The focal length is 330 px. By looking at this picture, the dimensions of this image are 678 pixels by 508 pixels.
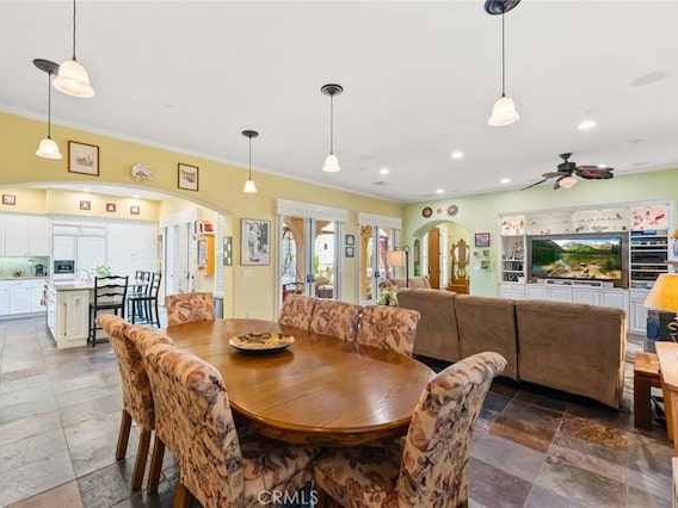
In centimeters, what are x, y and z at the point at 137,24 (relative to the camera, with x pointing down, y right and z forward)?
(-148, -130, 209)

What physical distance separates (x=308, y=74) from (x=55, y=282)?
6.34 m

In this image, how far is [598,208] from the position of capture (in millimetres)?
6434

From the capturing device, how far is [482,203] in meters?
7.69

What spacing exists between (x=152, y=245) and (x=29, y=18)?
724cm

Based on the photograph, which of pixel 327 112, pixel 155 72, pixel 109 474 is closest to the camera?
pixel 109 474

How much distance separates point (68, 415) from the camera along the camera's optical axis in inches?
108

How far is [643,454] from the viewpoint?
2.39m

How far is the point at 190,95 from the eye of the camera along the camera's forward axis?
3060 millimetres

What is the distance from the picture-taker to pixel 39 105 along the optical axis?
322 centimetres

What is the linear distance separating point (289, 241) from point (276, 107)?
10.4ft

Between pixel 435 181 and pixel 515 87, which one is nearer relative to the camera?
pixel 515 87

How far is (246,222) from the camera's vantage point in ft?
17.5

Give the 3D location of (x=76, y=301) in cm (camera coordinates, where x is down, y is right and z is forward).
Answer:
(71, -395, 482)

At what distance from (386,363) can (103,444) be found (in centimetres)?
218

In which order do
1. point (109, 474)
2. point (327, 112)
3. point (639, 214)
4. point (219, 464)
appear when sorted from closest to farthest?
point (219, 464), point (109, 474), point (327, 112), point (639, 214)

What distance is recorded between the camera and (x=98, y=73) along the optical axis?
263 centimetres

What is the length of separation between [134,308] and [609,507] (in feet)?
21.4

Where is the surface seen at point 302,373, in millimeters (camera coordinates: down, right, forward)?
(642, -199, 1780)

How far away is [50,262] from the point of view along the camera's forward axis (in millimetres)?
7019

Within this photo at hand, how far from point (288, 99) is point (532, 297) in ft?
21.0

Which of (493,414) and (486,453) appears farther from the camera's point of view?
(493,414)

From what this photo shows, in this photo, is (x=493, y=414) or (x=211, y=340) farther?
(x=493, y=414)
